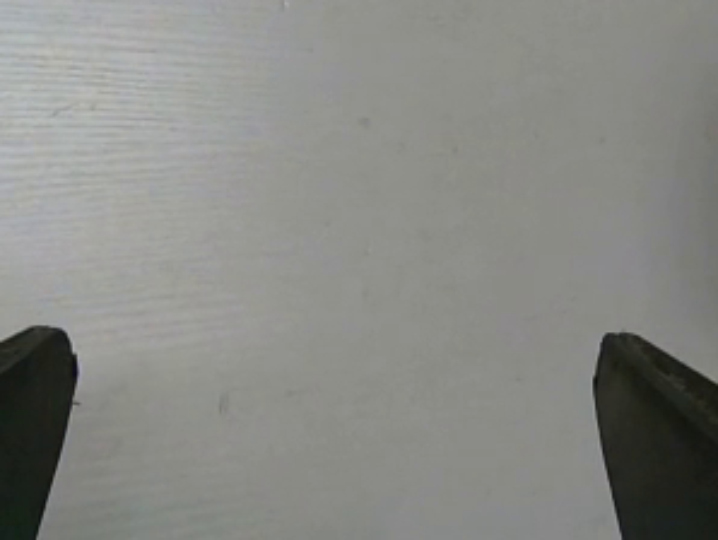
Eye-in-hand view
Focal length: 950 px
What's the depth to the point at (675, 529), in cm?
11.2 cm
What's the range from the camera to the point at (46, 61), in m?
0.321 m
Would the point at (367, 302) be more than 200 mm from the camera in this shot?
Yes
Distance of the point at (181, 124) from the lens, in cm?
33.9 cm
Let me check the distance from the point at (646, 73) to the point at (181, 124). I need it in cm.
22.1 cm
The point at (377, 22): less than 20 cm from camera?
No
